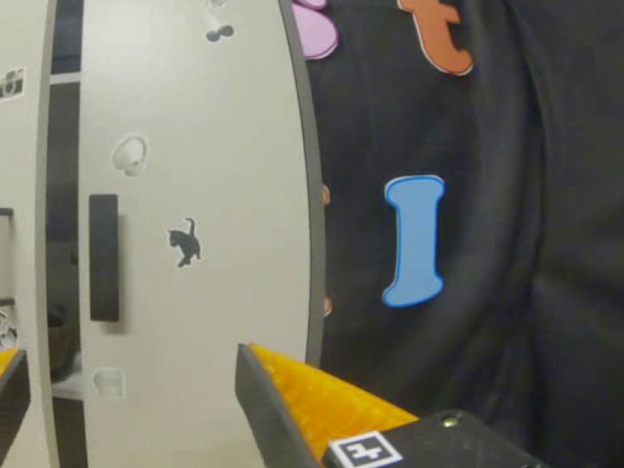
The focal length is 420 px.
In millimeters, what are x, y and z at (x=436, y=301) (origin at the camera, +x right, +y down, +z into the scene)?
(312, 180, 939)

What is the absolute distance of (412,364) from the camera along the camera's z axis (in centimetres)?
94.6

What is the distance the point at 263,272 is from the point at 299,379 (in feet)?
1.03

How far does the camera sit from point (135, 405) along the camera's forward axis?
1.354ft

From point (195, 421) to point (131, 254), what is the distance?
9.61 inches

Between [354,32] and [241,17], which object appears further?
[354,32]

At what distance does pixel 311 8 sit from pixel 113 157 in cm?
66.5

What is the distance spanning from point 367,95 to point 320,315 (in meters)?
0.58

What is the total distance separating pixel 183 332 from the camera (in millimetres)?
423

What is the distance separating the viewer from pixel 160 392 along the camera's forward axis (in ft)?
1.38

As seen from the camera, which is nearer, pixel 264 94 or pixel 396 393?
pixel 264 94

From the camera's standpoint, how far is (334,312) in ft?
2.85

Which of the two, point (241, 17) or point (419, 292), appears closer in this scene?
point (241, 17)

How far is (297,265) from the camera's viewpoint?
45.4 cm

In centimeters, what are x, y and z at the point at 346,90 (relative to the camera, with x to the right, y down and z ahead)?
(9.4, -33.3, 82.8)

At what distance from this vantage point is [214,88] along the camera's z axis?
42.5 cm

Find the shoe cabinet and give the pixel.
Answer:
(110,227)

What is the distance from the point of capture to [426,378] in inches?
37.98
